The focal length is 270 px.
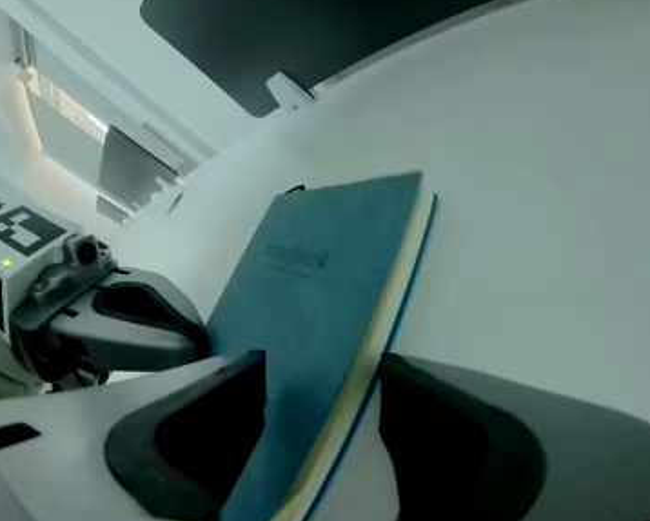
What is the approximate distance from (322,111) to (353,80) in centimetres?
5.5

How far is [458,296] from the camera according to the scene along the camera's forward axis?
12.9 centimetres

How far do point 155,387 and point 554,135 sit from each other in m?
0.21

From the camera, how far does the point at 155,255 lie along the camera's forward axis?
1.766 feet

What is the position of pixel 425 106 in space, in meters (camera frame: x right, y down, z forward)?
(0.084, -0.125, 0.196)

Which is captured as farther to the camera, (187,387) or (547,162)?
(547,162)

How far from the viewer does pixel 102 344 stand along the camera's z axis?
0.485 ft

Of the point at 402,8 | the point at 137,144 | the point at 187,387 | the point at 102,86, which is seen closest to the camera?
the point at 187,387

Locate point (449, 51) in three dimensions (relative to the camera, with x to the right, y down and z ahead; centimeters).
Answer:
(12.0, -19.3, 20.1)

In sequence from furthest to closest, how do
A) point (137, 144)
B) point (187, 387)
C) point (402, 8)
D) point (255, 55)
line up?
point (137, 144)
point (255, 55)
point (402, 8)
point (187, 387)

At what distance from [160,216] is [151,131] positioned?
23.4 centimetres

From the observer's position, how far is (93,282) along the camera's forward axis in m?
0.18

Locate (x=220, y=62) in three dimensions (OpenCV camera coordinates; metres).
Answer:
(-0.145, -0.268, 0.301)

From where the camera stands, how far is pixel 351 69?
28.6 centimetres

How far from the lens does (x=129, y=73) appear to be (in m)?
0.42

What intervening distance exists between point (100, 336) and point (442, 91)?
31.1cm

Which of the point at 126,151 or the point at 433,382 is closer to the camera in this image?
the point at 433,382

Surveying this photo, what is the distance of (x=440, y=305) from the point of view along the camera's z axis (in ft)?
0.44

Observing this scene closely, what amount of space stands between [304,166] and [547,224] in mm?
229

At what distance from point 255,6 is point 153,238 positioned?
599 millimetres

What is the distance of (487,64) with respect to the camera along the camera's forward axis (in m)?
0.17

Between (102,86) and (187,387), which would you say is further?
(102,86)

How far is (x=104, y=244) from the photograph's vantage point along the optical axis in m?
1.92
